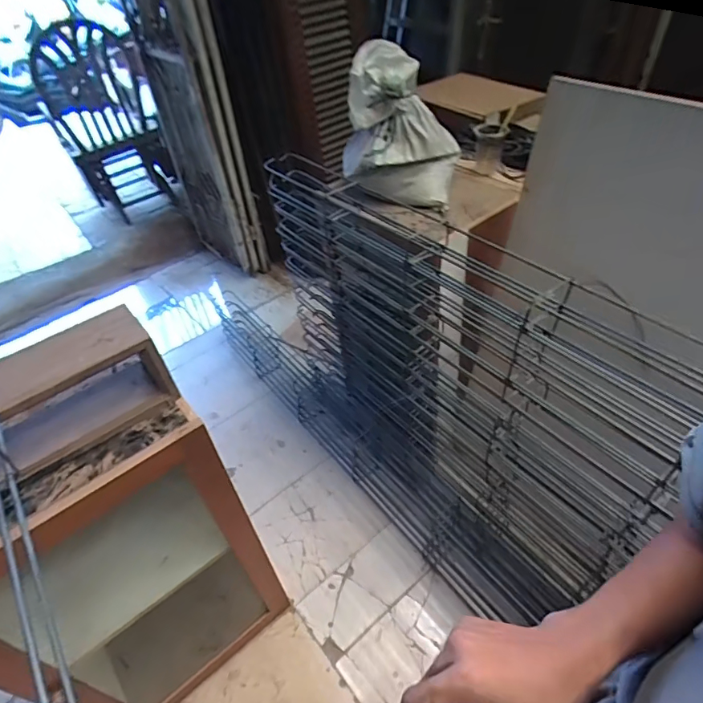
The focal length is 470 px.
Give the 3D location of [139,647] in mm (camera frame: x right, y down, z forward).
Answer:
(-615, 856, 1353)

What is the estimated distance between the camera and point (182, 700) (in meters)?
1.274

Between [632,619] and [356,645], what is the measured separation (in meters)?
1.213

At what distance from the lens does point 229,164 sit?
249.0 centimetres

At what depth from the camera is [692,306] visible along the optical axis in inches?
44.07

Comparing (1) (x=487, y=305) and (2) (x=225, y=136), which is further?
(2) (x=225, y=136)

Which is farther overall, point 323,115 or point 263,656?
point 323,115

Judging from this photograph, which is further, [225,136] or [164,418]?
[225,136]

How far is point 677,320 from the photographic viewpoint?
114.3 centimetres

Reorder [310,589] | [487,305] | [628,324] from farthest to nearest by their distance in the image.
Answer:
[310,589]
[487,305]
[628,324]

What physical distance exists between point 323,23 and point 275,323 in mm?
1387

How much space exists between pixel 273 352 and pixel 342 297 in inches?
28.12

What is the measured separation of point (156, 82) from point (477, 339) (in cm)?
219.8

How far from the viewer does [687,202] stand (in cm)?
92.0

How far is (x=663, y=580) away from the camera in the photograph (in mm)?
365

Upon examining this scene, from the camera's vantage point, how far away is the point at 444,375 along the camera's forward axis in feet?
4.036

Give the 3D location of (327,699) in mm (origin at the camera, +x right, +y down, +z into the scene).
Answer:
(-66, 942, 1264)

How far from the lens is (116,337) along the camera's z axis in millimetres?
772

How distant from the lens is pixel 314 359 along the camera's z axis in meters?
1.934

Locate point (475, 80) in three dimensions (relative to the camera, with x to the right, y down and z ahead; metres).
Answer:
(0.582, -1.272, 2.194)

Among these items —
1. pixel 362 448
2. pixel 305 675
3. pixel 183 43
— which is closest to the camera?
pixel 305 675

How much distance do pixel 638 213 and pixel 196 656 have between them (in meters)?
1.649

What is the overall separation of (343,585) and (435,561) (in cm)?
30.3
